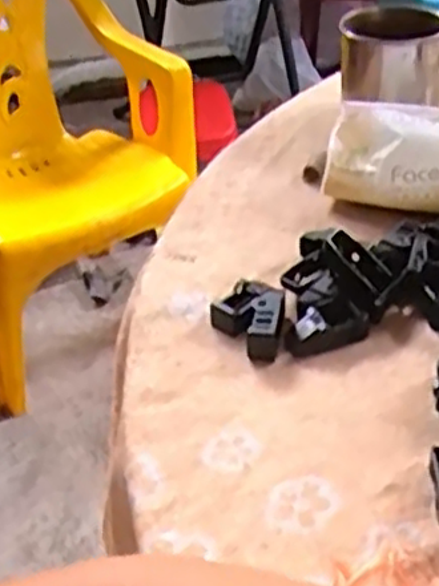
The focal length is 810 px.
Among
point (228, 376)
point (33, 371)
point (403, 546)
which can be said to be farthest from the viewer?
point (33, 371)

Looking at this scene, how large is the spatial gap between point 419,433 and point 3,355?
1191 millimetres

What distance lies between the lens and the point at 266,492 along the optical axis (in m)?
0.411

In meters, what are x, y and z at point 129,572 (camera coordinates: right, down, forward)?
(-0.035, 0.109, 0.322)

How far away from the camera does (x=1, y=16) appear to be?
1.669 m

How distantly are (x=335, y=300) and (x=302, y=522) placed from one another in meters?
0.156

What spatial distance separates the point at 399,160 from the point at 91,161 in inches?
48.50

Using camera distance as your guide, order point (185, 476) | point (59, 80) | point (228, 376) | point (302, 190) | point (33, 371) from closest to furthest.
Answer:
point (185, 476) → point (228, 376) → point (302, 190) → point (33, 371) → point (59, 80)

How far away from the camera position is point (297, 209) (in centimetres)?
62.8

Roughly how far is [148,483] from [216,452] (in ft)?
0.130

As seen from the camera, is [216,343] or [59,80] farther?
[59,80]

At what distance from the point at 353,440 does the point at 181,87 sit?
3.955 feet

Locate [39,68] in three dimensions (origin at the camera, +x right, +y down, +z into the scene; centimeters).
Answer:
(-39.5, -49.3, 176.5)

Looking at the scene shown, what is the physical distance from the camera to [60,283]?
183.1cm

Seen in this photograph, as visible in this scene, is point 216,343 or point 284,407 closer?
point 284,407

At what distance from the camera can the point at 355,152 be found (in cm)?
60.6

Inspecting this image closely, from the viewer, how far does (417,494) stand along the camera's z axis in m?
0.401

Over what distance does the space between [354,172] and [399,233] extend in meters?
0.074

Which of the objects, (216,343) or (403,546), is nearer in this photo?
(403,546)

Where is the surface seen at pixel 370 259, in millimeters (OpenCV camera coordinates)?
(95, -21, 510)

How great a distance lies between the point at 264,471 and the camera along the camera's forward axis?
0.422 m

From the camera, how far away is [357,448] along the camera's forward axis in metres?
0.428

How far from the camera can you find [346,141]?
0.608 m
